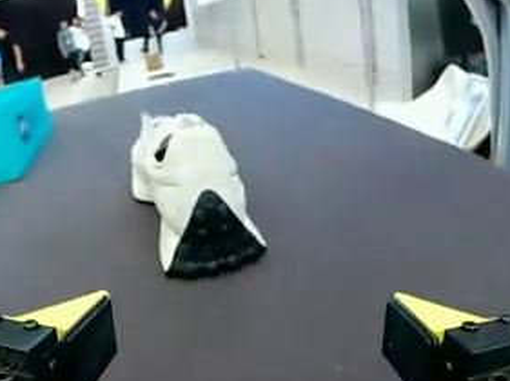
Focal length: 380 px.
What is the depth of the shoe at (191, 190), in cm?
31.4
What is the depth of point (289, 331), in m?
0.25
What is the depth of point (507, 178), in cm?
39.3
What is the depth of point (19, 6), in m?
5.41
